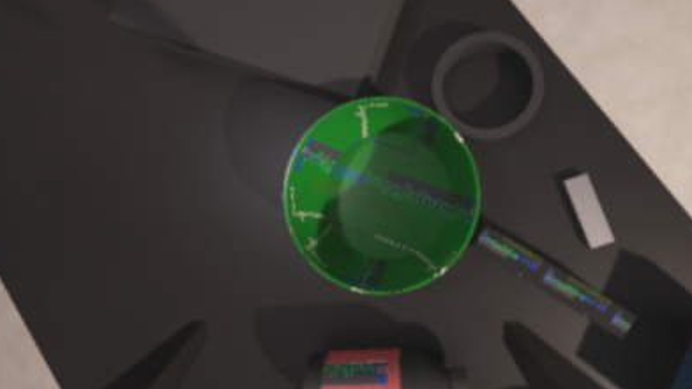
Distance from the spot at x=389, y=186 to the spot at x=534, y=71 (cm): 15.8
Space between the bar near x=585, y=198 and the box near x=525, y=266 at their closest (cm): 3.0
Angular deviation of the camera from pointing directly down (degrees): 11
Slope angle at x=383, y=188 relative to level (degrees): 0
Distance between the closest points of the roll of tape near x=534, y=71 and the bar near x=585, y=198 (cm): 5.9
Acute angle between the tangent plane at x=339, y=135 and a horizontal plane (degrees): 78
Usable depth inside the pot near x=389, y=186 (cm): 7.5
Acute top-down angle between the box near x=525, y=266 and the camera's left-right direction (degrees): 32
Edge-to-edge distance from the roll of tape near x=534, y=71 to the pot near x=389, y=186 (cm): 1.4
